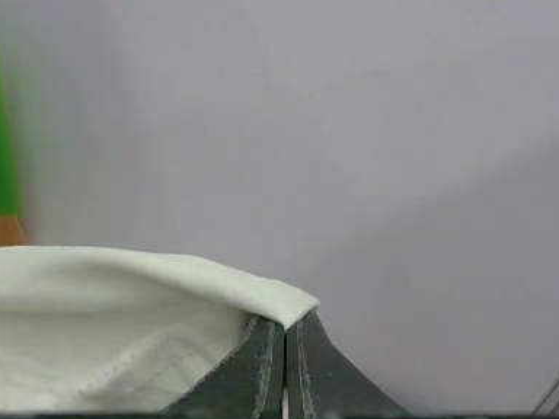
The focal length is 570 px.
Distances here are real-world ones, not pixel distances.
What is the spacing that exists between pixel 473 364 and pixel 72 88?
787mm

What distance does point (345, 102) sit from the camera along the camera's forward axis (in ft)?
2.693

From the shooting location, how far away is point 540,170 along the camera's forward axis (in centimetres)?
75.6

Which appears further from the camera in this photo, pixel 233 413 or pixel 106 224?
pixel 106 224

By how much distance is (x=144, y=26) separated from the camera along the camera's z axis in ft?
2.937

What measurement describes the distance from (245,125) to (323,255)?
234 millimetres

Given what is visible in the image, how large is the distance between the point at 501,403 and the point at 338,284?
1.014ft

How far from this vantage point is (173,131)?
3.024ft

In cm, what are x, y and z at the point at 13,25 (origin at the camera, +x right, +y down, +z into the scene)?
(-44.5, -30.9, 97.2)

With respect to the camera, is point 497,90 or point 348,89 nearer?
point 497,90

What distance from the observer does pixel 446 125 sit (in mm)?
783

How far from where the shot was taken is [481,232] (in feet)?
2.627

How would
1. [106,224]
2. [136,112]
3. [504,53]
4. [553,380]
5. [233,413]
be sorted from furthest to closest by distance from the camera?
[106,224] > [136,112] > [553,380] > [504,53] > [233,413]

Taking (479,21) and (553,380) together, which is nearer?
(479,21)

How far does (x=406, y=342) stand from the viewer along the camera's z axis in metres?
0.877

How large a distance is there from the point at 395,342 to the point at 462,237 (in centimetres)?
20.1

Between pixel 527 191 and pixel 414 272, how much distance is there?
0.651ft

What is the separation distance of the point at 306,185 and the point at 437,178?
195mm

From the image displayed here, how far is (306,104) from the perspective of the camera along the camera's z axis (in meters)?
0.840

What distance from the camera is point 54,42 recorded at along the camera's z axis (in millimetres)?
954

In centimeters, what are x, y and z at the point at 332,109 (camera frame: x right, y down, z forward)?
(7.8, -14.4, 83.0)

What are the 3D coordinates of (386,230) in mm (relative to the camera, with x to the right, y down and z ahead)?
(160, 32, 845)

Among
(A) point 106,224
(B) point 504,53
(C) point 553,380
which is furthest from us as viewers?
(A) point 106,224
